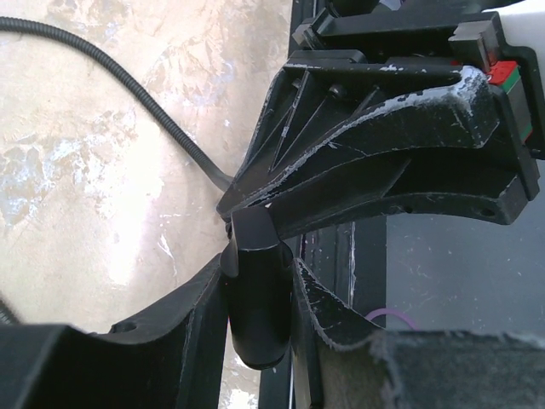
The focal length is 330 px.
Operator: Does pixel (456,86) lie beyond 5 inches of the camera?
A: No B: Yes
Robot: A
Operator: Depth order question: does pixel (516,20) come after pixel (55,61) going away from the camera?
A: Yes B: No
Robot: B
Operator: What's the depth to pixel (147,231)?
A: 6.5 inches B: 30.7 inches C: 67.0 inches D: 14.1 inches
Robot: D
